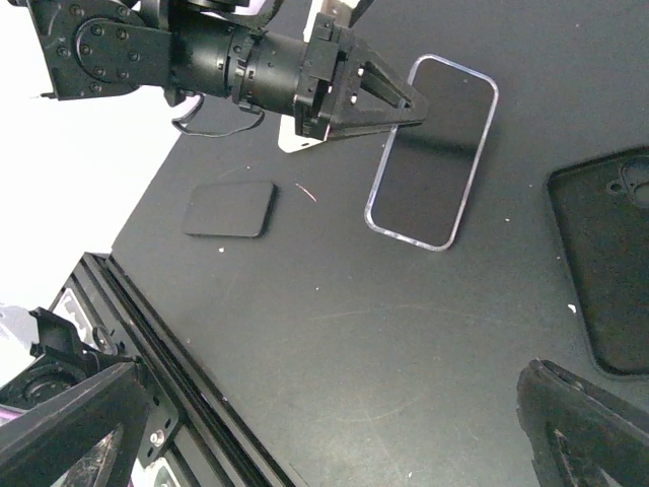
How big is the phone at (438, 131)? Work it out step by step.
Real size ≈ 16.7 cm
Edges: (404, 241), (460, 66)
Size in pixels = √((460 - 404)² + (241 - 66)²) = 184 px
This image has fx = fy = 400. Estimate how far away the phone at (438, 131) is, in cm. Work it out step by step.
Depth = focal length · real size / size in pixels = 400 · 16.7 / 184 = 36.3 cm
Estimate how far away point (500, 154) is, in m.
0.329
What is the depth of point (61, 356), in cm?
37.0
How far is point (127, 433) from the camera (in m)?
0.086
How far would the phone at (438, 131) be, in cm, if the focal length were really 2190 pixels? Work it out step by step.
Depth = focal length · real size / size in pixels = 2190 · 16.7 / 184 = 198.8 cm
